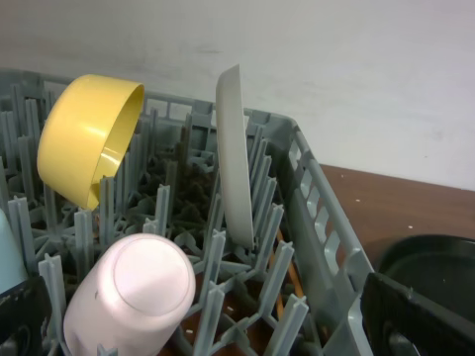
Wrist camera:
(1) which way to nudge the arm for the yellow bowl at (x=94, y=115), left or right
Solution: left
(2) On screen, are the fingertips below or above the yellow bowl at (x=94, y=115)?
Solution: below
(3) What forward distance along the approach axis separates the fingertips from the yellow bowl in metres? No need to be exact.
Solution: approximately 0.15 metres
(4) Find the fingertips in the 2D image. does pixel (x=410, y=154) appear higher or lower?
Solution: higher
